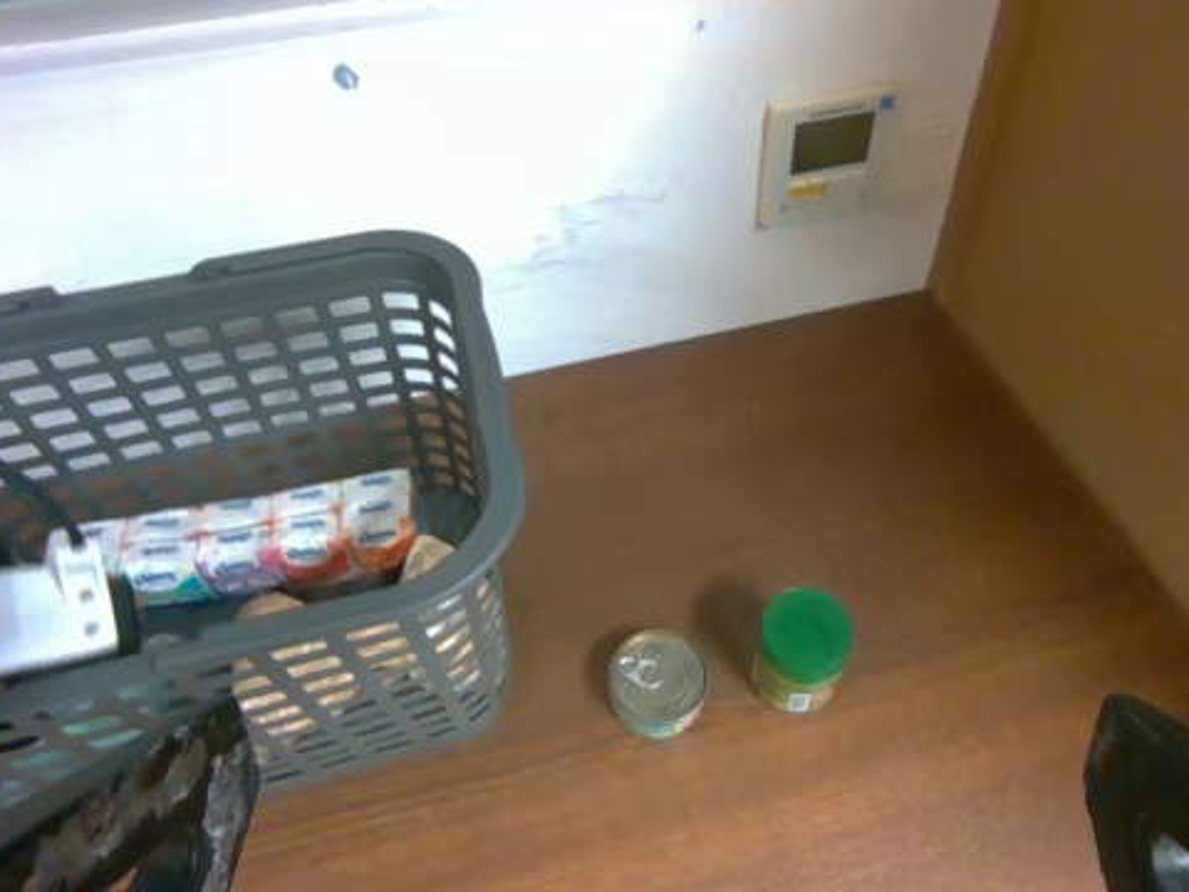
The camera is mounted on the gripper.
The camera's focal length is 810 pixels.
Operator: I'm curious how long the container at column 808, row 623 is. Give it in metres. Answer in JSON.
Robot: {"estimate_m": 0.096}
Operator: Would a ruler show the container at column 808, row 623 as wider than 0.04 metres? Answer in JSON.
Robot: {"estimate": true}
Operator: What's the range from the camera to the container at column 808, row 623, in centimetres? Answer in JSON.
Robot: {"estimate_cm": 58.0}
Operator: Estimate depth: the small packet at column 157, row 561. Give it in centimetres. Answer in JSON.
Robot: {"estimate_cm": 59.6}
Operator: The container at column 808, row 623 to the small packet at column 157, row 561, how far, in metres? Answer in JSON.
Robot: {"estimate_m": 0.486}
